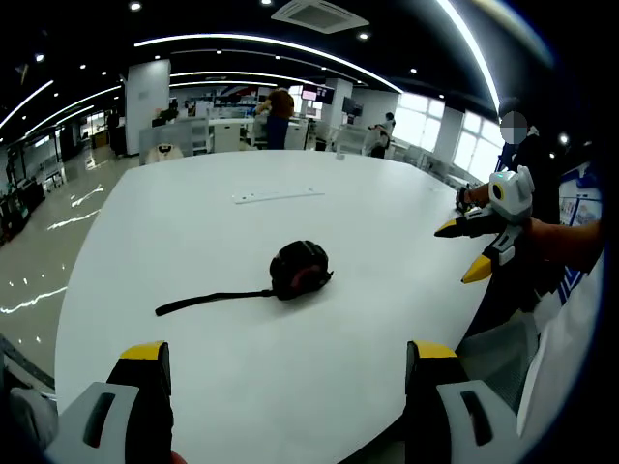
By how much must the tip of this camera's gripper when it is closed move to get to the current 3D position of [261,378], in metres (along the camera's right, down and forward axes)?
(-0.047, 0.106, 0.096)

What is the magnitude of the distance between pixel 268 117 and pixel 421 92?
193.35 inches

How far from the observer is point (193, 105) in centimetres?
432.7

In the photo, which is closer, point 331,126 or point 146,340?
point 146,340

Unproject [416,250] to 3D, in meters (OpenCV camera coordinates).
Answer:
(0.321, 0.017, 0.488)

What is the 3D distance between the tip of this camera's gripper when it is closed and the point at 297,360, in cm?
15.4

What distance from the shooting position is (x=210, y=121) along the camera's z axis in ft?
8.651

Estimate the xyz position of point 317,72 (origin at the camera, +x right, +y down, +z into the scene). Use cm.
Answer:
(66.4, -563.5, 491.9)

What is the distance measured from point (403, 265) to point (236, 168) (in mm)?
697

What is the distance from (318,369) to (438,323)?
0.828ft

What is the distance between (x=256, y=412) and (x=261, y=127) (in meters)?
3.460

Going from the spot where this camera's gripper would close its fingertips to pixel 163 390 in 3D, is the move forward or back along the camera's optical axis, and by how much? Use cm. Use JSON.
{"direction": "back", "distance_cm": 5.9}

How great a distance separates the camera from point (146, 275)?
29.5 centimetres

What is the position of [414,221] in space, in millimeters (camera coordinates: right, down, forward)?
(409, -80, 632)

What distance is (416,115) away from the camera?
4.308 metres

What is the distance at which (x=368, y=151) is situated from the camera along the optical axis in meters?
3.262

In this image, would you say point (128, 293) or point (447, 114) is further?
point (447, 114)

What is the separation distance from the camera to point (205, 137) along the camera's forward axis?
7.855ft

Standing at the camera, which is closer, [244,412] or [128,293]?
[244,412]

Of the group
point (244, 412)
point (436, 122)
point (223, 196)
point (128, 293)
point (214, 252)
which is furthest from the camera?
point (436, 122)

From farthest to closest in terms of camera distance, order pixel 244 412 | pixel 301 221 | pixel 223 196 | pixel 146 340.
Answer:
pixel 223 196, pixel 301 221, pixel 146 340, pixel 244 412

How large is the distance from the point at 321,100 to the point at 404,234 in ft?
12.580

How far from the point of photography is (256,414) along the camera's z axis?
173 mm

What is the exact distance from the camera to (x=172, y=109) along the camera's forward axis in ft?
8.091

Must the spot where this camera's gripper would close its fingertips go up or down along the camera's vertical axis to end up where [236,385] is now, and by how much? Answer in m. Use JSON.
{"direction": "down", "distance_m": 0.111}

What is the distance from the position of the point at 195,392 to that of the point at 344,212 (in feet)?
1.833

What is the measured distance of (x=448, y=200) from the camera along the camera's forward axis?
102.8cm
